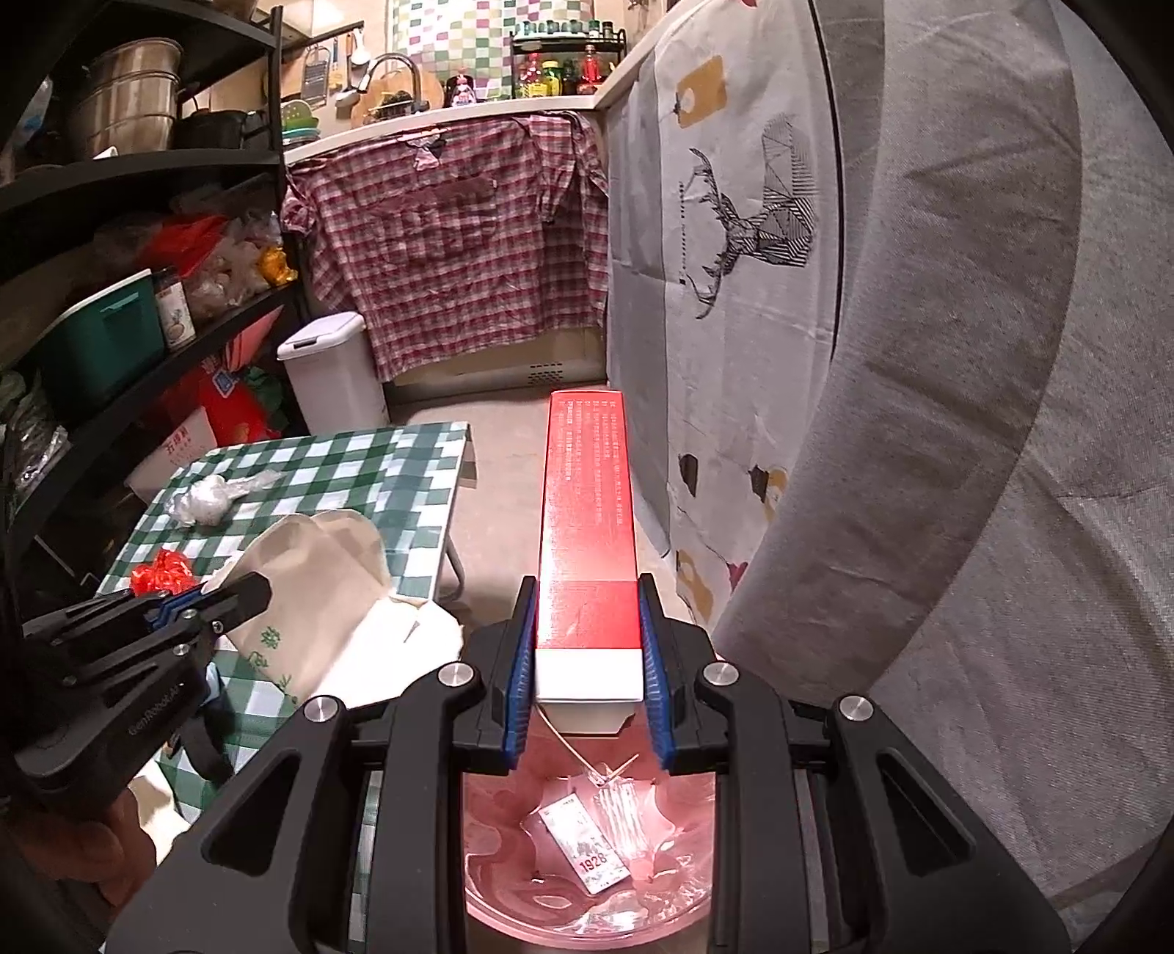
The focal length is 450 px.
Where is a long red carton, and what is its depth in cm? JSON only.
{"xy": [588, 529], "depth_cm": 11.9}
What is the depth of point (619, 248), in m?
0.82
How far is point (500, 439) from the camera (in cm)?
111.1
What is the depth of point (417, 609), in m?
0.20
